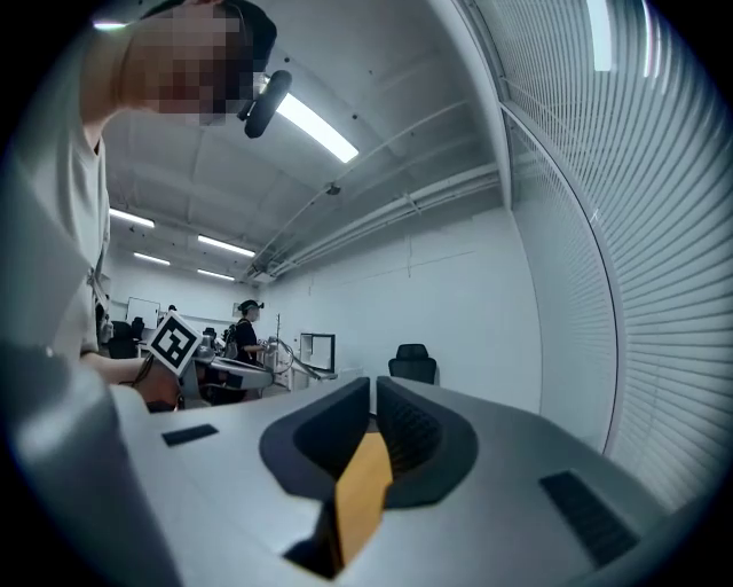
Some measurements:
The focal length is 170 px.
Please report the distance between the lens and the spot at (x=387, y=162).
The spot at (x=387, y=162) sits about 2.15 m away.
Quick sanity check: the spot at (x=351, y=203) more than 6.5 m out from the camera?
No.
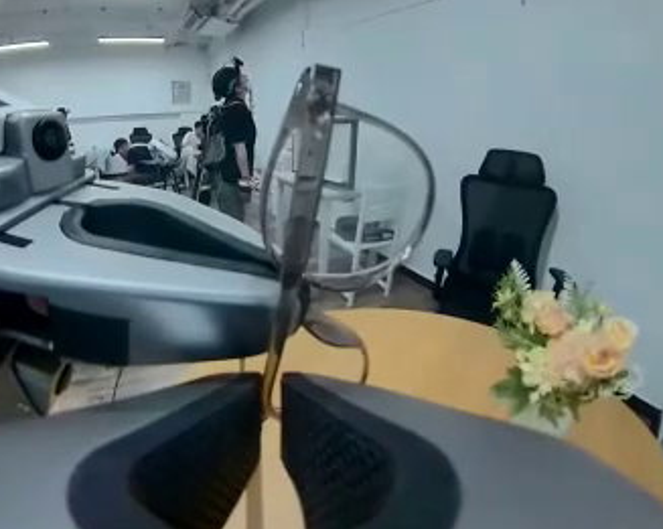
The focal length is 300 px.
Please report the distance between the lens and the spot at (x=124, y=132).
The spot at (x=124, y=132) sits about 4.64 m away.
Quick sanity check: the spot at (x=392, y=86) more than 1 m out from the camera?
Yes.
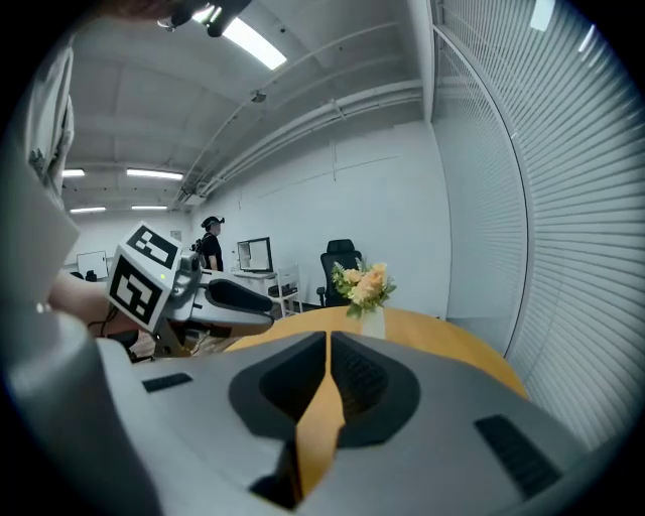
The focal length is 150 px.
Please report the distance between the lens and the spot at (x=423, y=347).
The spot at (x=423, y=347) sits about 0.44 m away.
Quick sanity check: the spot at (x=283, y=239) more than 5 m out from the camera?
No.
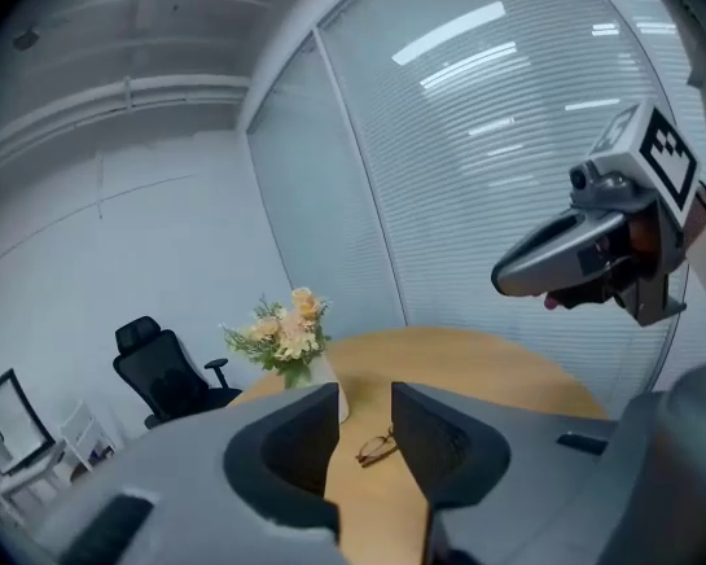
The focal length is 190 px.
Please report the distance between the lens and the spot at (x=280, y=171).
The spot at (x=280, y=171) sits about 1.24 m away.
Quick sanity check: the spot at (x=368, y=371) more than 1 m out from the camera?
No.
